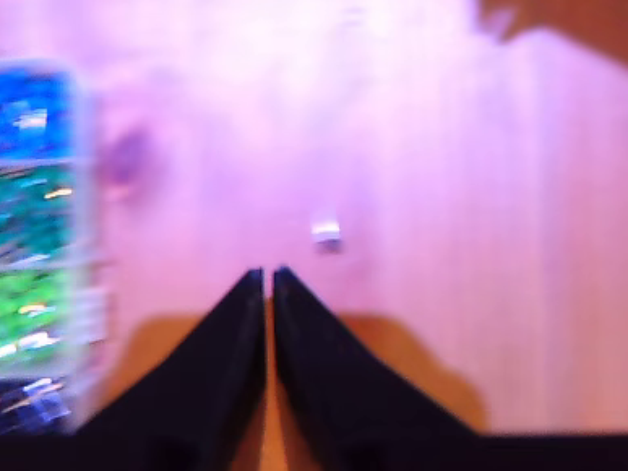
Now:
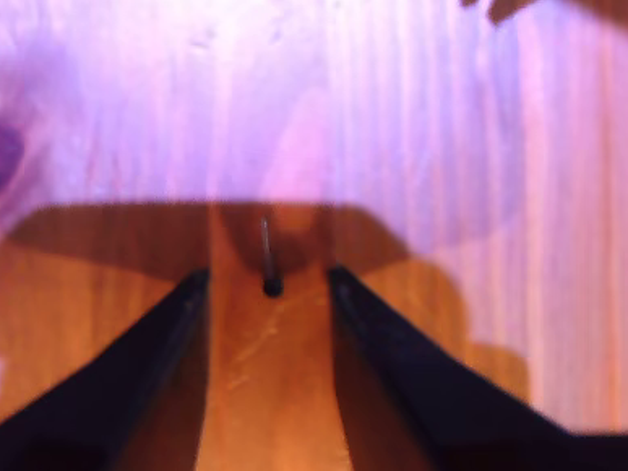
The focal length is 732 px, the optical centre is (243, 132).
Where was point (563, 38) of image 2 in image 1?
[550, 62]
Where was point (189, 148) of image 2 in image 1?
[273, 145]
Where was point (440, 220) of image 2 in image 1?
[461, 196]
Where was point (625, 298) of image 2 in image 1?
[607, 255]
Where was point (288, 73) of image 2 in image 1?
[345, 90]
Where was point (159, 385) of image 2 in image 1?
on the gripper
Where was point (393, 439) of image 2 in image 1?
on the gripper
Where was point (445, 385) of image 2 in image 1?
on the gripper
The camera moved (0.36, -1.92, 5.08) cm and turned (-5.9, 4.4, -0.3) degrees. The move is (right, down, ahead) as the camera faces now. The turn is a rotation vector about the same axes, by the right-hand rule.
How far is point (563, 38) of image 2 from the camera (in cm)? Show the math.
Match in image 1: (550, 62)
Lens distortion: small
Without the rotation = (550, 62) rotated by (5.9, -4.4, 0.3) degrees = (490, -11)
Disparity in x = 490 − 563 = -73 px
Pixels from centre = 490 − 243 = 247 px
Depth = (focal length × move right − pixels from centre × move ahead) / disparity = (732 × 0.36 − 247 × 5.08) / (-73) = (263.52 − 1254.76) / (-73) = -991.24 / (-73) = 13.6 cm
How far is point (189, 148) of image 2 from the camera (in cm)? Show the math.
Match in image 1: (273, 145)
Lens distortion: small
Without the rotation = (273, 145) rotated by (5.9, -4.4, 0.3) degrees = (217, 69)
Disparity in y = 69 − 148 = -79 px
Pixels from centre = 69 − 132 = -63 px
Depth = (focal length × move down − pixels from centre × move ahead) / disparity = (732 × (-1.92) − (-63) × 5.08) / (-79) = (-1405.44 − (-320.04)) / (-79) = -1085.4 / (-79) = 13.7 cm
